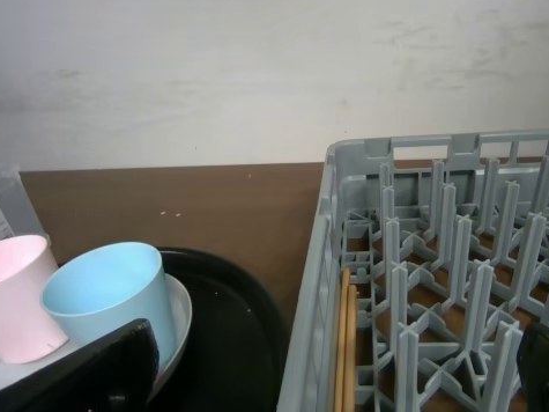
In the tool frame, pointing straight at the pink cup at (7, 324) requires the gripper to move down.
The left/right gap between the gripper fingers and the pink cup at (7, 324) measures 23.6 centimeters to the left.
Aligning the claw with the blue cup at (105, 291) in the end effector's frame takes 17.4 centimeters to the left and 10.8 centimeters down.
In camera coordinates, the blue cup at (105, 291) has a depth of 28.4 centimeters.
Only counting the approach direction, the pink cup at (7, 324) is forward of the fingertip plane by 13.5 centimeters.
